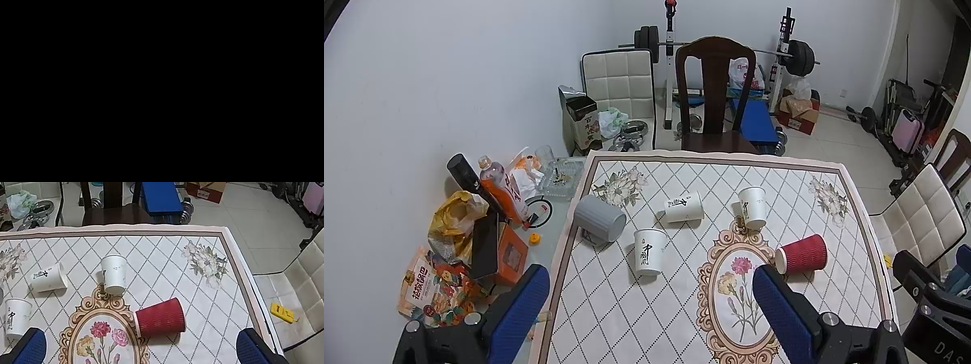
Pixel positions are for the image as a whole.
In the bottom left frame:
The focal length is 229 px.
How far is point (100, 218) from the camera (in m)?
1.332
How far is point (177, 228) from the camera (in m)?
0.800
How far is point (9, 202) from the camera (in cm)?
113.1
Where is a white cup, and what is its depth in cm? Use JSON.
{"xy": [16, 318], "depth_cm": 47.3}
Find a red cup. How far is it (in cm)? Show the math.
Position in the image: (160, 317)
Edge pixels: (136, 328), (183, 313)
Apparent size = √((183 - 136)² + (328 - 313)²) = 49 px
Real size ≈ 11.0 cm
Distance from the camera = focal length · real size / apparent size = 229 · 11.0 / 49 = 51.4 cm
